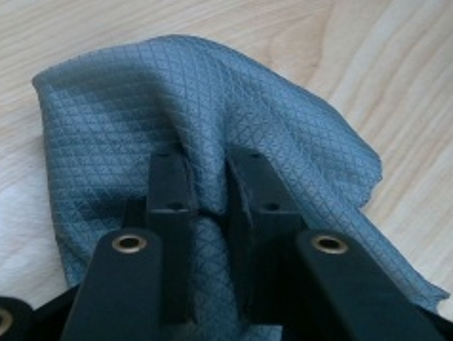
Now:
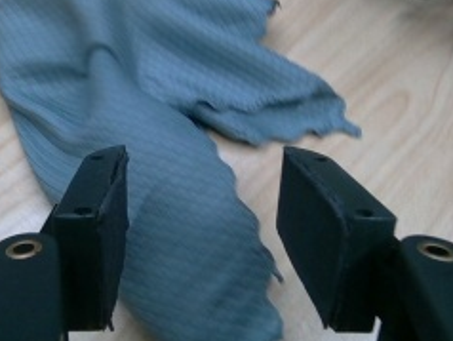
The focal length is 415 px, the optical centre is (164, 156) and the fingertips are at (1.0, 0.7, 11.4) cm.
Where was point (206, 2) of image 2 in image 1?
[315, 142]
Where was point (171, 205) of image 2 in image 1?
out of view
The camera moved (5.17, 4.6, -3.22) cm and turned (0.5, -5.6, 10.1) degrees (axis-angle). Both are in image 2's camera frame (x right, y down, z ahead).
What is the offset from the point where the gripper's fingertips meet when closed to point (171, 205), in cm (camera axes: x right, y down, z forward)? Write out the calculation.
Same point in image 1: out of view, so can't triangulate
Depth by eye ≈ 10.2 cm
Right of the camera = (x − centre x) × depth ÷ focal length = (171 − 164) × 10.2 ÷ 415 = 0.2 cm
Down from the camera = (y − centre y) × depth ÷ focal length = (205 − 156) × 10.2 ÷ 415 = 1.2 cm
From the fingertips = (right, down, depth) − fingertips = (0.2, 1.2, 10.2) − (1.0, 0.7, 11.4) = (-0.8, 0.5, -1.2) cm
Is that point where the fingertips would close? yes
